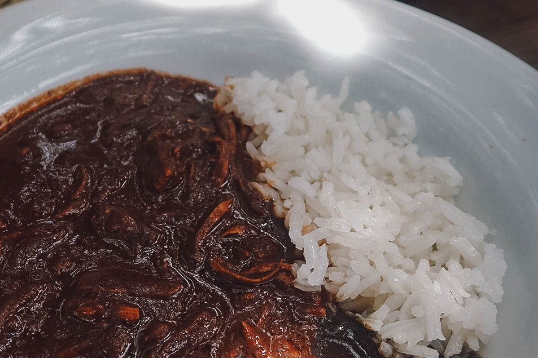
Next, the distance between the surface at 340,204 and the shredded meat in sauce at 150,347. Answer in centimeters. approx. 7.2 centimeters
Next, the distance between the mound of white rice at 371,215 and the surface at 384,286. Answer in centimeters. approx. 2.4 centimeters
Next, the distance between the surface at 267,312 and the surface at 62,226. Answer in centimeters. approx. 6.6 centimeters
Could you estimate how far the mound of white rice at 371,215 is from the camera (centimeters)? approx. 27.1 centimeters
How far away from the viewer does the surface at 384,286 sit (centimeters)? approx. 25.7 centimeters
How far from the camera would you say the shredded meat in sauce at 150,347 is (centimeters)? approx. 24.4 centimeters
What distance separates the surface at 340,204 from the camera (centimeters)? approx. 27.3 centimeters
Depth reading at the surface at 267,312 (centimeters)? approx. 25.4 centimeters
